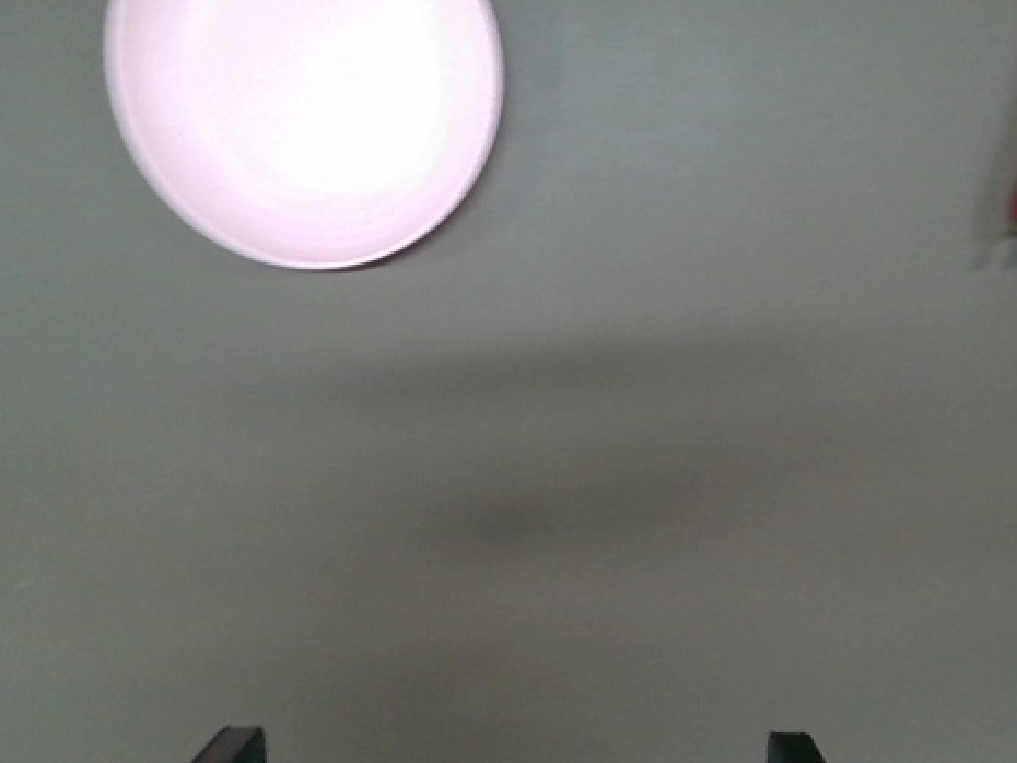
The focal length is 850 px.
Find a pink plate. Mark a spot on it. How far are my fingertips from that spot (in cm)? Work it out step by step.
Where the fingertips would meet: at (520, 747), depth ≈ 16.4 cm
Pink plate: at (307, 57), depth ≈ 44.9 cm
Forward = object depth − fingertip depth = 44.9 − 16.4 = 28.5 cm
Right of the fingertips ≈ -13.1 cm
Down from the fingertips ≈ -25.9 cm
Distance = √(forward² + right² + down²) = √(28.5² + (-13.1)² + (-25.9)²) = 40.7 cm
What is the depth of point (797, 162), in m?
0.48
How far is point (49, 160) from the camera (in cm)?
46.1
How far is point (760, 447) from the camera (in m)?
0.52
